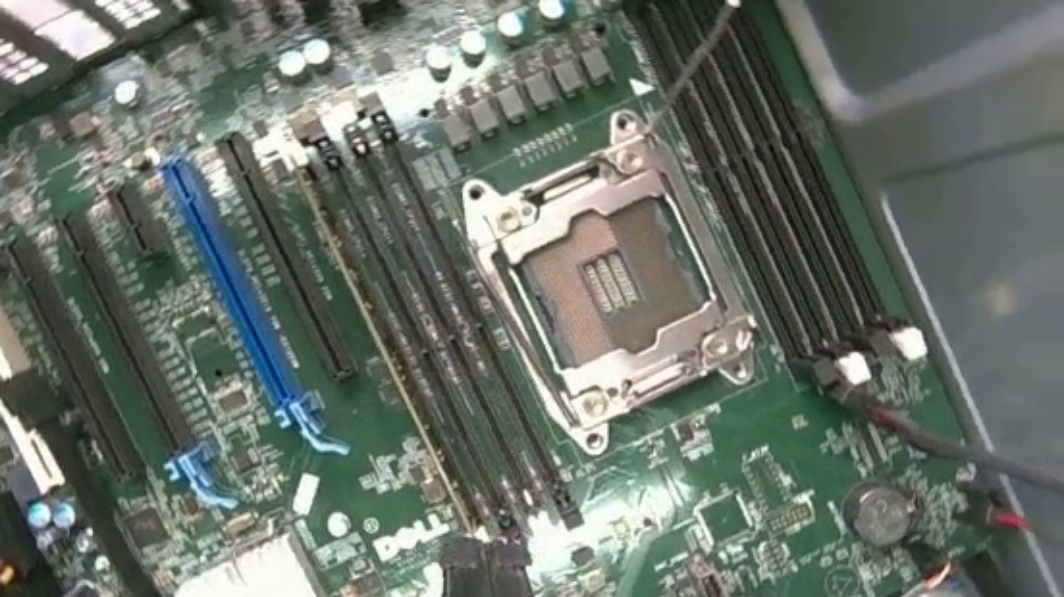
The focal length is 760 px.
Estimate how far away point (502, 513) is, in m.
0.260
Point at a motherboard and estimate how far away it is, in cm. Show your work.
Position in the image: (471, 233)
Opposite edges: (24, 505), (836, 144)
Span in pixels = √((836 − 24)² + (505 − 144)²) = 889 px
Actual span ≈ 30.9 cm
Distance = focal length × actual span ÷ span in pixels = 760 × 30.9 ÷ 889 = 26.4 cm
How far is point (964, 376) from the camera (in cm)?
25.5
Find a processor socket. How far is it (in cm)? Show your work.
Position in the image: (604, 268)
Opposite edges: (558, 172), (663, 394)
Span in pixels = √((663 − 558)² + (394 − 172)²) = 246 px
Actual span ≈ 8.3 cm
Distance = focal length × actual span ÷ span in pixels = 760 × 8.3 ÷ 246 = 25.6 cm
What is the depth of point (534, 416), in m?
0.264
